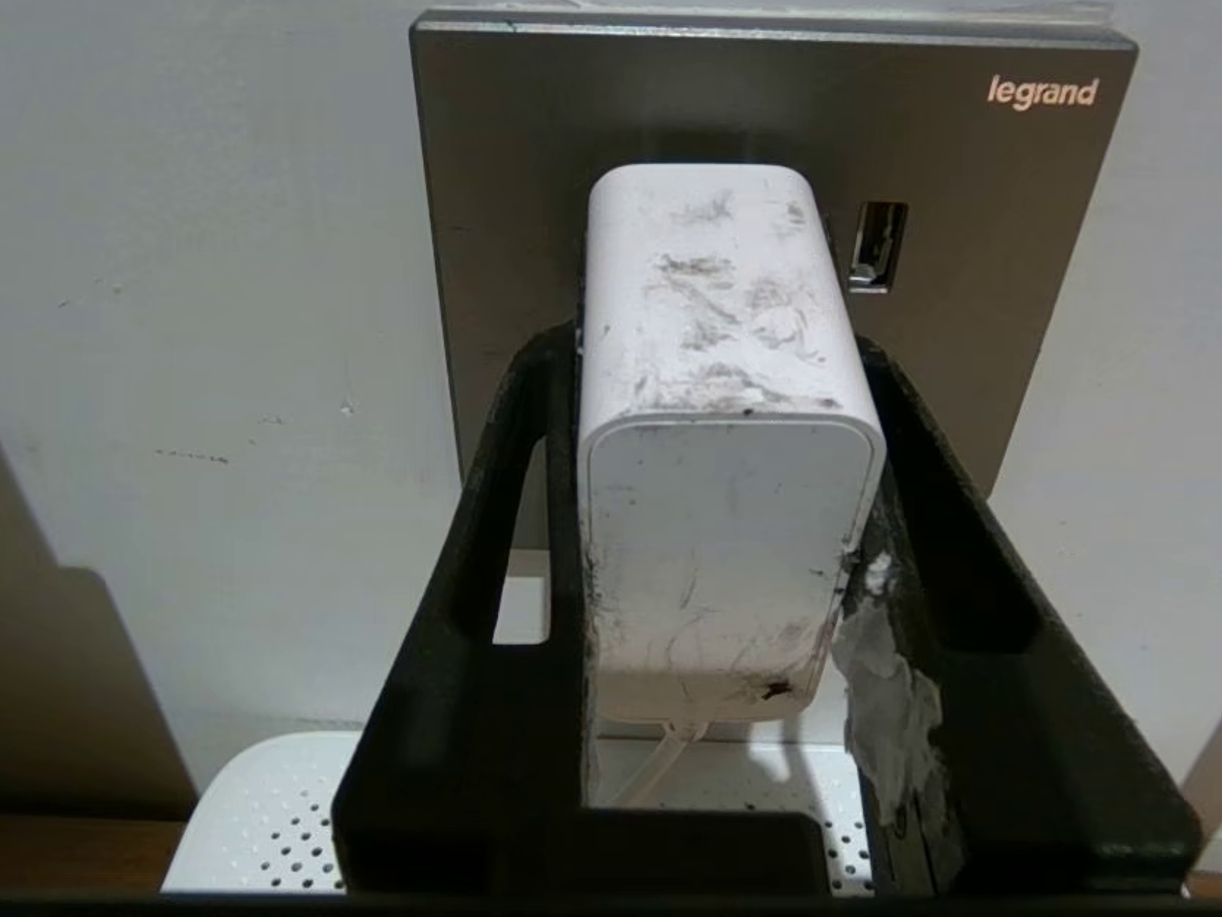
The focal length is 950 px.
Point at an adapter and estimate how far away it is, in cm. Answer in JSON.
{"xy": [723, 447], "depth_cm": 9.2}
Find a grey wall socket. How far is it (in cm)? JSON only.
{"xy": [1002, 199], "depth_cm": 12.9}
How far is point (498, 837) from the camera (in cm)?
6.6
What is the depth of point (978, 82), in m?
0.119
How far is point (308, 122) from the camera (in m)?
0.136
